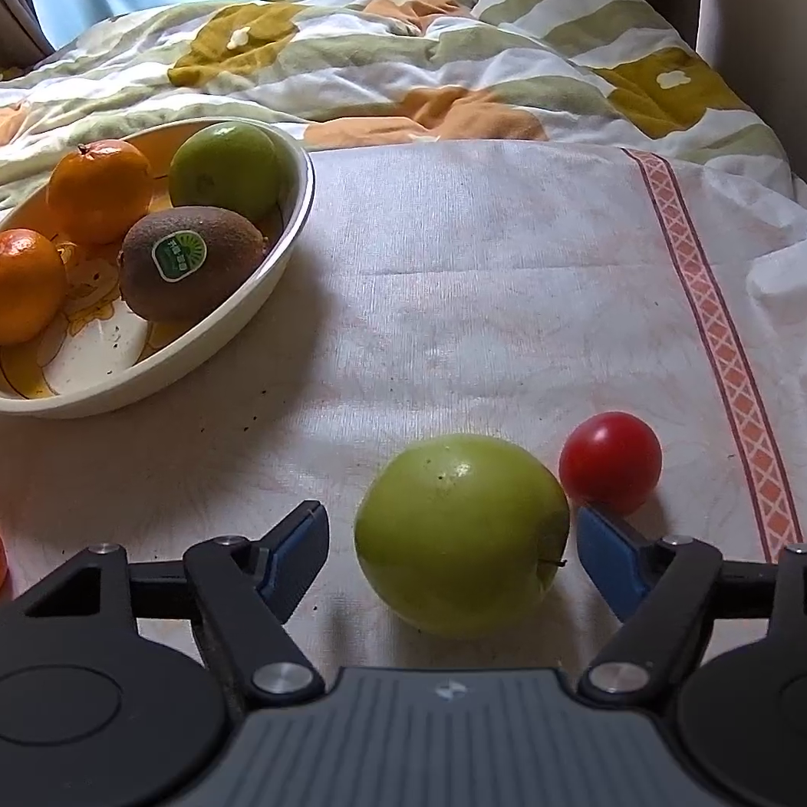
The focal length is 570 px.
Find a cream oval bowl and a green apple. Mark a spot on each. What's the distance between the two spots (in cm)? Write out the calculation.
Cream oval bowl: pixel (134, 396), depth ≈ 18.8 cm
Green apple: pixel (460, 535), depth ≈ 11.1 cm
Gap across the image ≈ 12.0 cm
Depth gap = 18.8 - 11.1 = 7.7 cm
Distance = sqrt(gap across the image^2 + depth gap^2) = sqrt(12.0^2 + 7.7^2) = 14.3 cm
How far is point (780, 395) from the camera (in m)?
0.198
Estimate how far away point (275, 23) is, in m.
0.773
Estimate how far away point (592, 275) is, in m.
0.240
